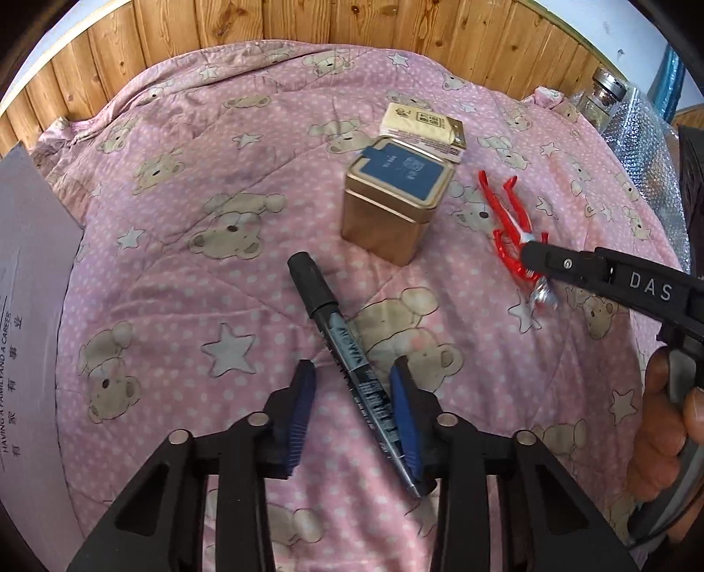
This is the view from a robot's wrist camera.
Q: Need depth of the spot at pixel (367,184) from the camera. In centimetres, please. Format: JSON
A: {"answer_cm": 11.7}
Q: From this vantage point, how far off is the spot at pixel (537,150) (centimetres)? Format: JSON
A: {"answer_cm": 24.8}
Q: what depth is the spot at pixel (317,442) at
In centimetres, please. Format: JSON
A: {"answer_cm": 11.0}
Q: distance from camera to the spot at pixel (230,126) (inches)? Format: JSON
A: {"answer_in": 8.1}
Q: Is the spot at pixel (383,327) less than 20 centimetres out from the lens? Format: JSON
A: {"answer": true}
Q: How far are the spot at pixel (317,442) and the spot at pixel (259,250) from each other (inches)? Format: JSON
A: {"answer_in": 4.3}
